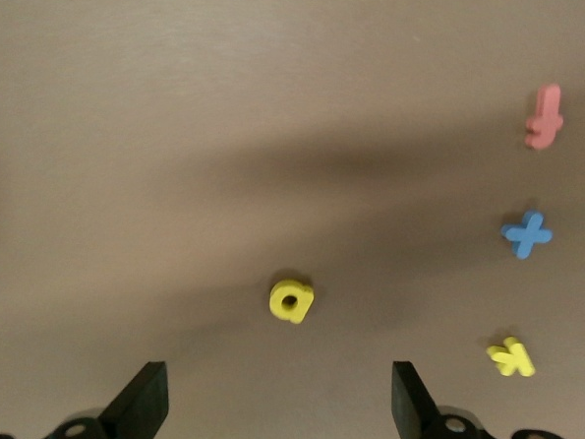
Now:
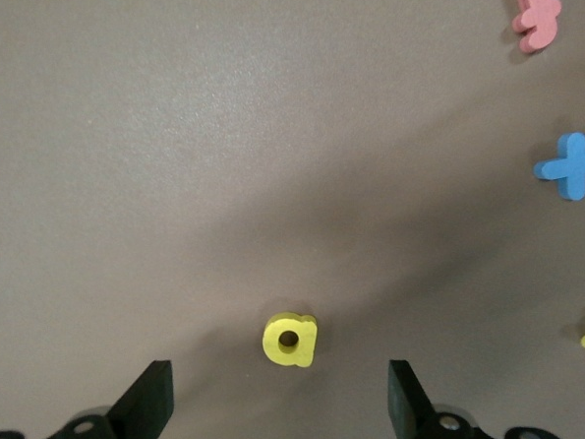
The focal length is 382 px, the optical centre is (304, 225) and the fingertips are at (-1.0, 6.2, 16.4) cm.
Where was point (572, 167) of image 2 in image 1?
[526, 236]
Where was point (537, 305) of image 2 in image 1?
[468, 319]
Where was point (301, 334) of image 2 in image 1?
[300, 299]
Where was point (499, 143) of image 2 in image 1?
[485, 203]
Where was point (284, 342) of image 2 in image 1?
[285, 302]
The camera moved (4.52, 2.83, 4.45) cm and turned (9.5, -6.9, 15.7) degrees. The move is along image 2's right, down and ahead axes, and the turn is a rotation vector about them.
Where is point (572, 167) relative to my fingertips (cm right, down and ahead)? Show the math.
Same point in image 1: (526, 236)
Lens distortion: small
With the camera's turn undone = (526, 236) rotated by (-9.5, 6.9, -15.7) degrees = (597, 230)
Parallax in y = 230 - 167 = 63 px
Pixels from centre = 230 - 225 = 5 px
Depth = (focal length * move down - pixels from centre * move ahead) / parallax = (382 * 2.83 - 5 * 4.45) / 63 = (1081.06 - 22.25) / 63 = 1058.81 / 63 = 16.8 cm
Right of the camera = (x - centre x) * depth / focal length = (572 - 304) * 16.8 / 382 = 11.8 cm
Down from the camera = (y - centre y) * depth / focal length = (167 - 225) * 16.8 / 382 = -2.6 cm
Offset = (right, down, depth) - fingertips = (11.8, -2.6, 16.8) - (-1.0, 6.2, 16.4) = (12.8, -8.8, 0.4) cm
If I closed now, would that point be between the fingertips? no
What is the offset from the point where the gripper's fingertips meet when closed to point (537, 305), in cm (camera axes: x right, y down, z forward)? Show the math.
Same point in image 1: (468, 319)
Lens distortion: small
With the camera's turn undone = (468, 319) rotated by (-9.5, 6.9, -15.7) degrees = (567, 336)
Parallax in y = 336 - 305 = 31 px
Pixels from centre = 336 - 225 = 111 px
Depth = (focal length * move down - pixels from centre * move ahead) / parallax = (382 * 2.83 - 111 * 4.45) / 31 = (1081.06 - 493.95) / 31 = 587.11 / 31 = 18.9 cm
Right of the camera = (x - centre x) * depth / focal length = (537 - 304) * 18.9 / 382 = 11.5 cm
Down from the camera = (y - centre y) * depth / focal length = (305 - 225) * 18.9 / 382 = 4.0 cm
Offset = (right, down, depth) - fingertips = (11.5, 4.0, 18.9) - (-1.0, 6.2, 16.4) = (12.5, -2.2, 2.5) cm
If I closed now, would that point be between the fingertips? no
